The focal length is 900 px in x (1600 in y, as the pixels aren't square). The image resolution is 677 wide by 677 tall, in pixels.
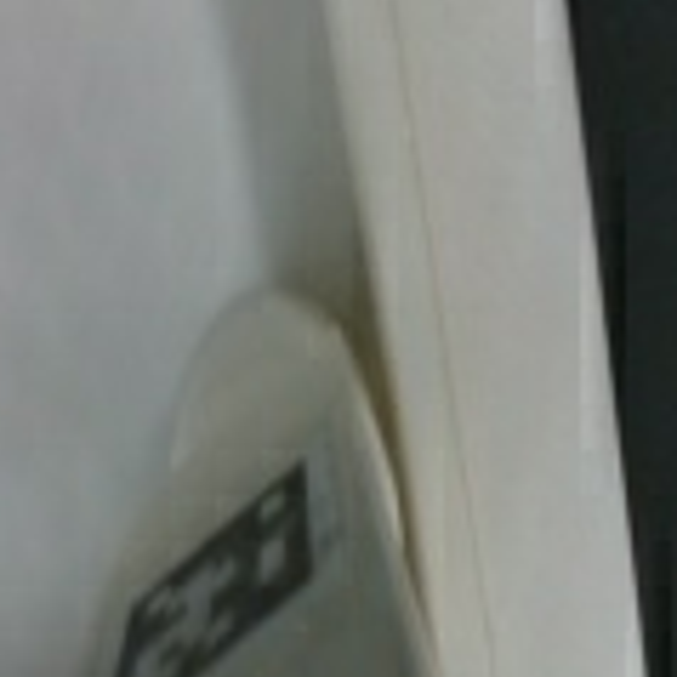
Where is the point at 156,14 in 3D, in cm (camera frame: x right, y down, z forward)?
(-2.8, -2.8, 13.8)

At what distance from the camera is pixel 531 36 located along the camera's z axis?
11.7 cm

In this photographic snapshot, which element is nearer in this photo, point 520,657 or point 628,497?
point 520,657

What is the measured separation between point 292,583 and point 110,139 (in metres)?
0.077

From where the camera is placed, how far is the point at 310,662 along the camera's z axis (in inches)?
2.54

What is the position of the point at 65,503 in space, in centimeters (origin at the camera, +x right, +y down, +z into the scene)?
(-4.5, 1.5, 14.6)

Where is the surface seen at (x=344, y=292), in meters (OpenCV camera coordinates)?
(0.001, -0.004, 0.146)

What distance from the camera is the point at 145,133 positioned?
0.458 feet

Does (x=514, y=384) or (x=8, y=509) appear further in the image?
(x=8, y=509)

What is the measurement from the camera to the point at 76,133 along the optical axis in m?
0.139

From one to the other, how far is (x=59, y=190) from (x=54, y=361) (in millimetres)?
16

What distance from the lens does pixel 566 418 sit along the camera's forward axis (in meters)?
0.124

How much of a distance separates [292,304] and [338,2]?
0.037 meters

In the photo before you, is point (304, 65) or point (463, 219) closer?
point (463, 219)

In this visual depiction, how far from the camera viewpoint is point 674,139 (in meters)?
0.150

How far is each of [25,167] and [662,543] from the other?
11.2cm

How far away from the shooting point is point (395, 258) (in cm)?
11.9

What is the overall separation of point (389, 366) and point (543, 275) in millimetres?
21

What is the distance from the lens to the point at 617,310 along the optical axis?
152 mm

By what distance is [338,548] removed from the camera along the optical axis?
0.246 ft
